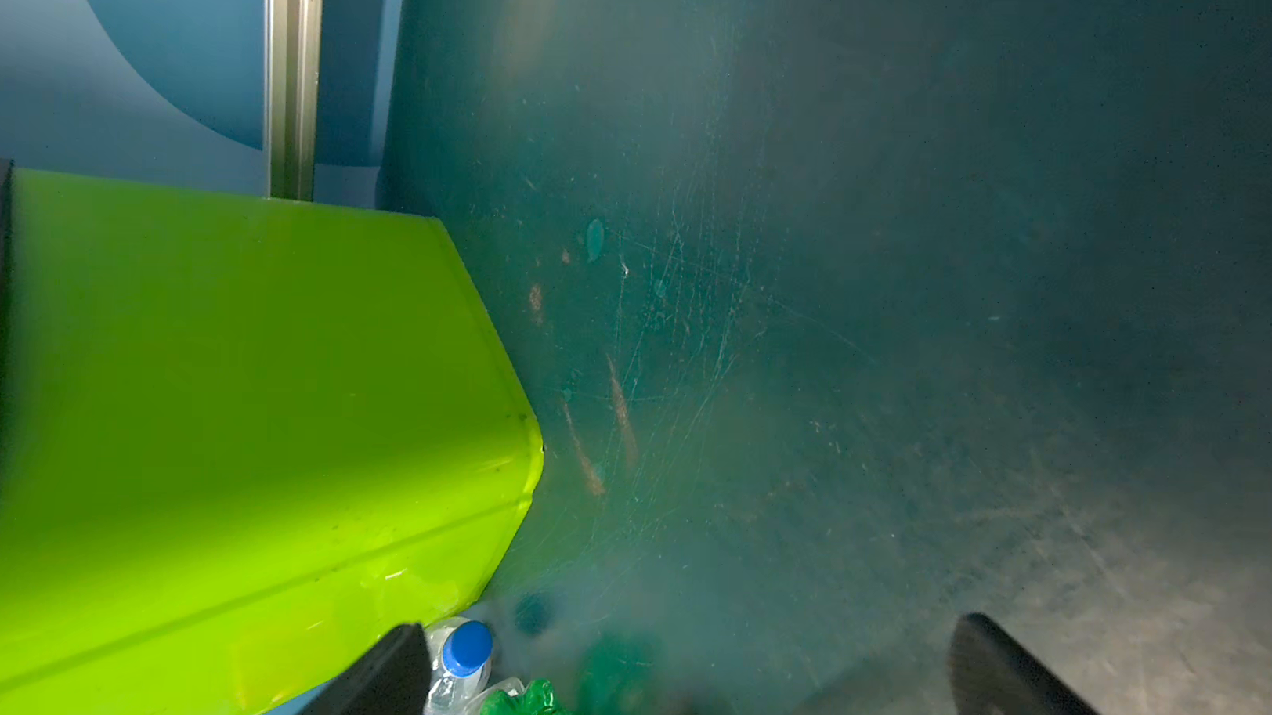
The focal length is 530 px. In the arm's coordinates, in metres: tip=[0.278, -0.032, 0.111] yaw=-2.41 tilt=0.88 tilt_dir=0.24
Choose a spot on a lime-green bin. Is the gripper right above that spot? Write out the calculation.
Lime-green bin: at (269, 442)
Where the gripper would land: (901, 495)
Error right in the picture ~ -0.230 m
Error up in the picture ~ -0.003 m
Picture right, in the arm's axes = (cos(yaw), sin(yaw)) = (cos(-2.41), sin(-2.41)) = (-0.744, -0.668)
Picture up, in the arm's axes = (-sin(yaw), cos(yaw)) = (0.668, -0.744)
Move = error right * picture right + error up * picture up = -0.230 * (-0.744, -0.668) + (-0.003) * (0.668, -0.744) = (0.169, 0.156) m
New position = tip + move = (0.278, -0.032) + (0.169, 0.156) = (0.447, 0.124) m
Distance to move = sqrt(0.169**2 + 0.156**2) = 0.230 m
Lined up (within 0.02 m)? 0.230 >= 0.02, so no
